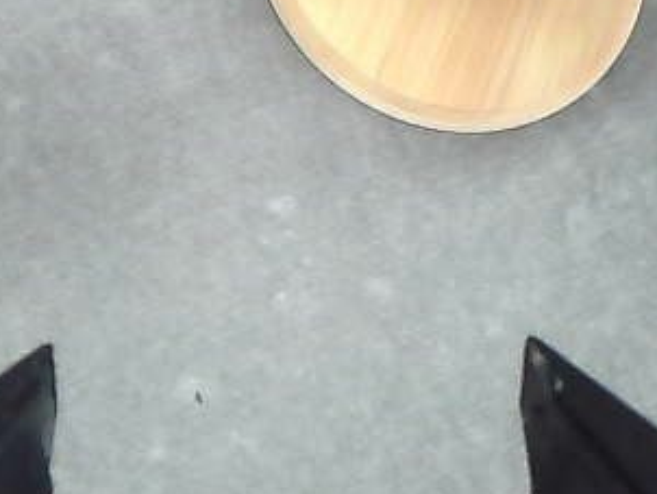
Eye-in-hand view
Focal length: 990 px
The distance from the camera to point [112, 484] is 0.322 meters.
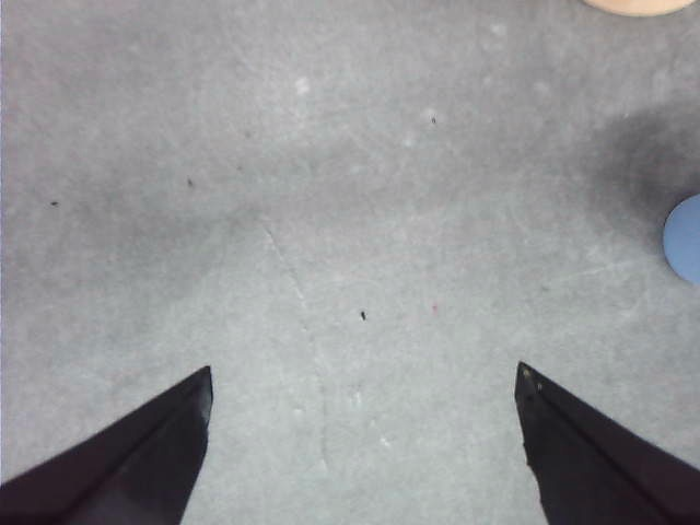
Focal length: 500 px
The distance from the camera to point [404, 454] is 0.293 meters.
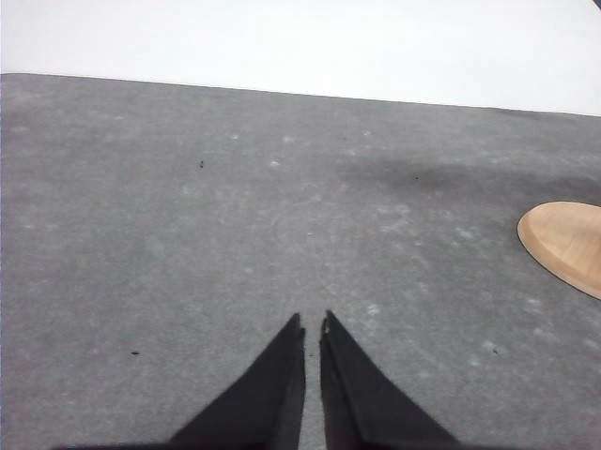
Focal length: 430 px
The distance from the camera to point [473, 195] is 0.459 meters.
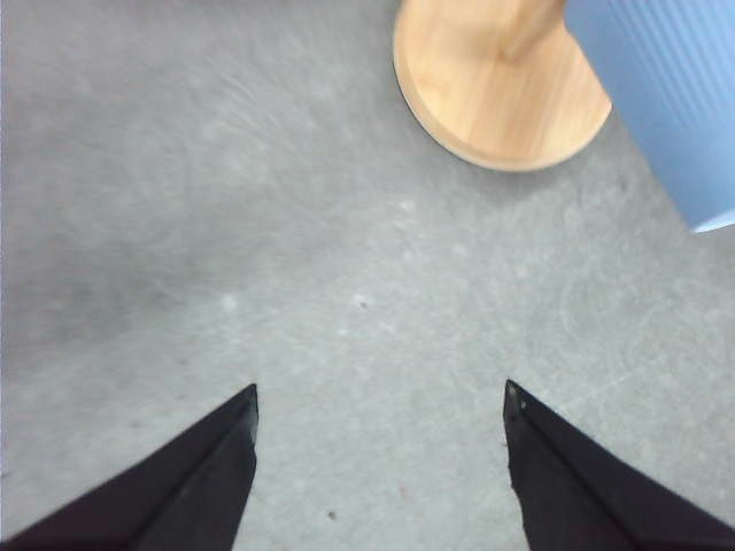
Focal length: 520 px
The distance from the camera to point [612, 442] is 0.337 meters.
